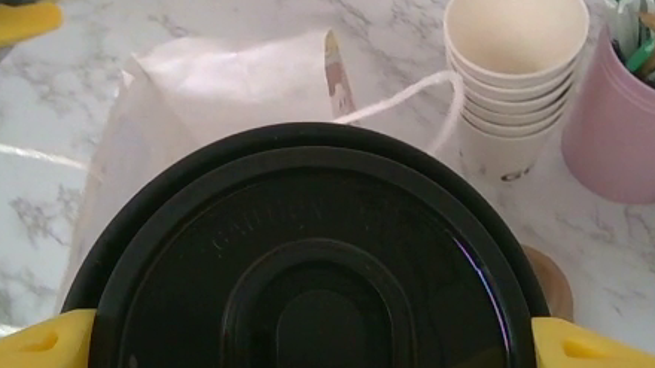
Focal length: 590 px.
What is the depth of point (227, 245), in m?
0.093
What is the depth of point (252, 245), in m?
0.093
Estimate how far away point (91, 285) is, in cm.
9.2
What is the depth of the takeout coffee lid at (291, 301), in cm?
9.4
